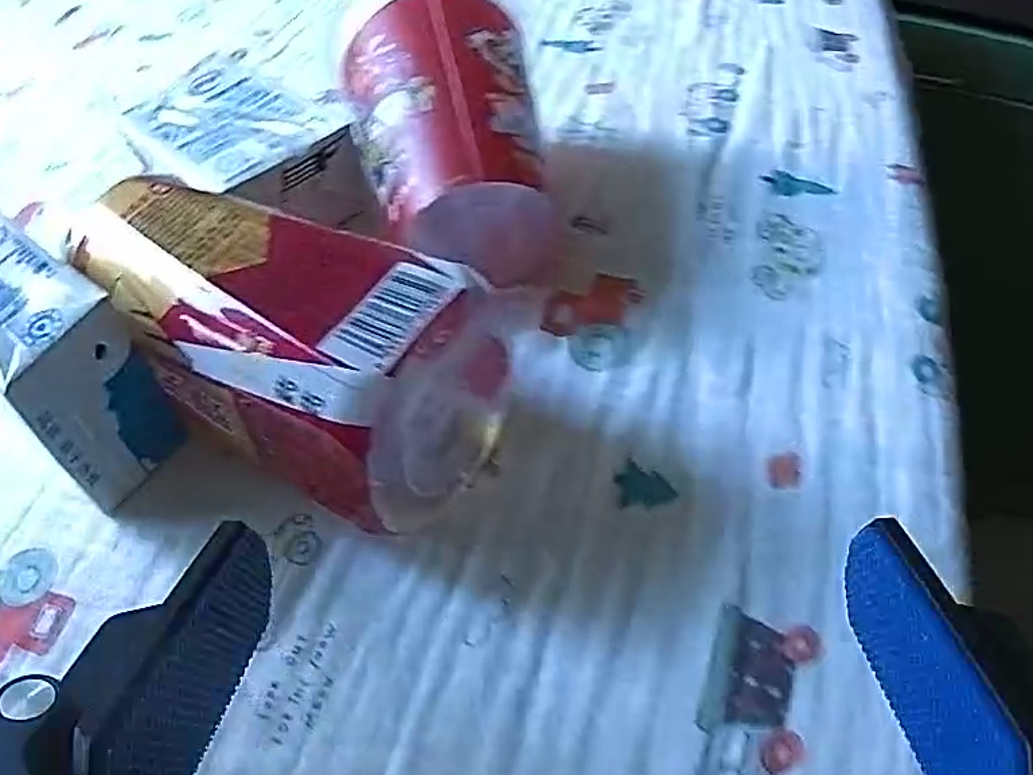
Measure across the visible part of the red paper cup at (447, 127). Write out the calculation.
Actual span ~ 6.3 cm
Endpoints: (360, 144), (534, 112)
Span in the image = sqrt((534 - 360)**2 + (144 - 112)**2) = 177 px
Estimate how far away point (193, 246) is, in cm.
22.0
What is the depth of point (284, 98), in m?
0.328
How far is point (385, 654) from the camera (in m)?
0.199
